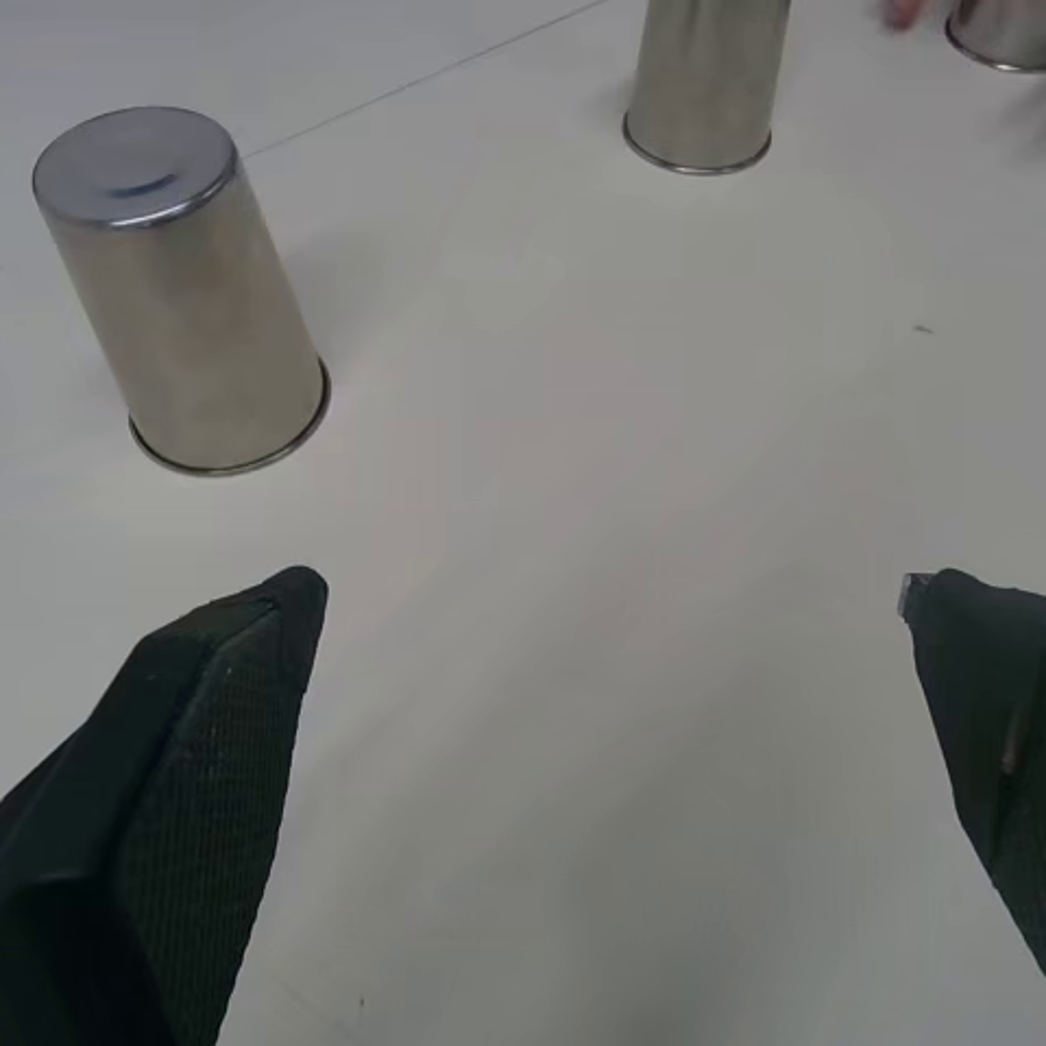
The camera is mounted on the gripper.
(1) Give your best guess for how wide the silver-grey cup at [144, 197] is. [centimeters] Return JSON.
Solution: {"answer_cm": 5.0}
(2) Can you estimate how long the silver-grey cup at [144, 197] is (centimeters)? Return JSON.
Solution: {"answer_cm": 9.9}
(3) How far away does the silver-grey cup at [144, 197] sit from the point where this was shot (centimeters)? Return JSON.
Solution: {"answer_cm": 19.9}
